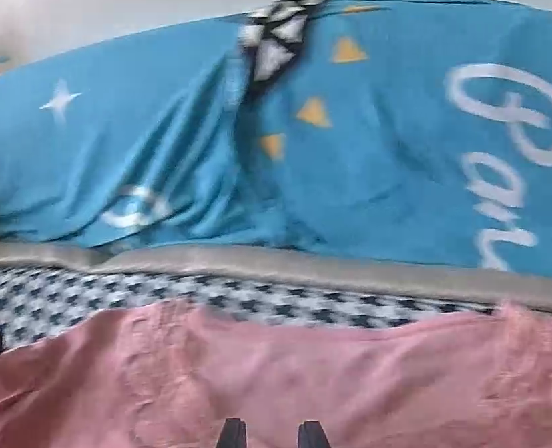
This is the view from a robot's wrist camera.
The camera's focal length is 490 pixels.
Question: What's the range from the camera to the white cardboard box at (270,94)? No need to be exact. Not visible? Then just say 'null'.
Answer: null

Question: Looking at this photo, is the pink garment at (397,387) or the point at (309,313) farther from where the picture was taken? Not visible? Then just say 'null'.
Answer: the point at (309,313)

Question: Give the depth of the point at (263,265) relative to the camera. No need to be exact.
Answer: 14 in

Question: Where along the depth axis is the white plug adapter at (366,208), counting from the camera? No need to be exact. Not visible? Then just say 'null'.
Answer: null

